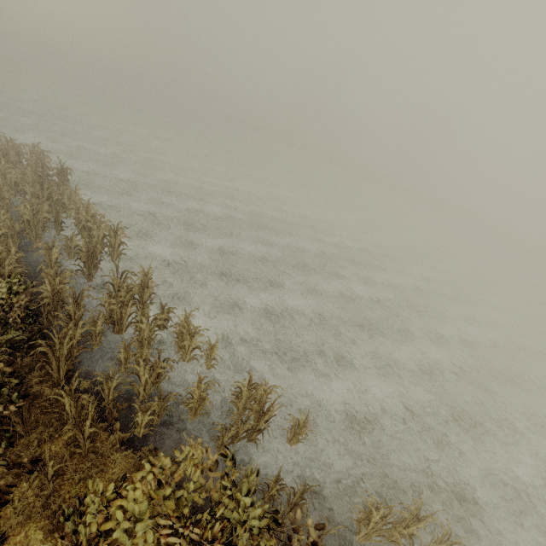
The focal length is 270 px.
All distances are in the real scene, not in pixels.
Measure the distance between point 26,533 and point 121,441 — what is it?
6.18ft

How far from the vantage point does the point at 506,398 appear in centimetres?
1240

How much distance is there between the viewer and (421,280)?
2083 cm

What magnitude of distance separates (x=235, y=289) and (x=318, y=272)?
237 inches

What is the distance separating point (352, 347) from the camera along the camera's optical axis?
39.1 feet

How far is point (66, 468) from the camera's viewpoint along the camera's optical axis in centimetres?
536

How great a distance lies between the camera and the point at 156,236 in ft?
46.9

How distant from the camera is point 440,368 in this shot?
12648 mm

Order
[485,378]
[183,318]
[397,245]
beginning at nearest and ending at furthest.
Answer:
[183,318] < [485,378] < [397,245]

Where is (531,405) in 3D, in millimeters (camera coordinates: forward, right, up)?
(12555, 11868, -6101)

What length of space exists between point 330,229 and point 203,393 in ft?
64.3

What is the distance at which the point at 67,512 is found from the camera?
4543 millimetres

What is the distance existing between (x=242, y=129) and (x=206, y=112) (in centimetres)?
1394

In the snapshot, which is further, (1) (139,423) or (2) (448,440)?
(2) (448,440)

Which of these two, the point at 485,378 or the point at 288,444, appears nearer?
the point at 288,444

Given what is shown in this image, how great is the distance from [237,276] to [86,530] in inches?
410

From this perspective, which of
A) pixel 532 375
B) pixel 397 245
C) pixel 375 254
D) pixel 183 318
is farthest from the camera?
pixel 397 245

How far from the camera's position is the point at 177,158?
2770cm

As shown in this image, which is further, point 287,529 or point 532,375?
point 532,375

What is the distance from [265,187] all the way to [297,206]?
490 cm

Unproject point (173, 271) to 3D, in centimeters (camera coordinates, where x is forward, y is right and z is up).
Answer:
(1238, -451, 6)
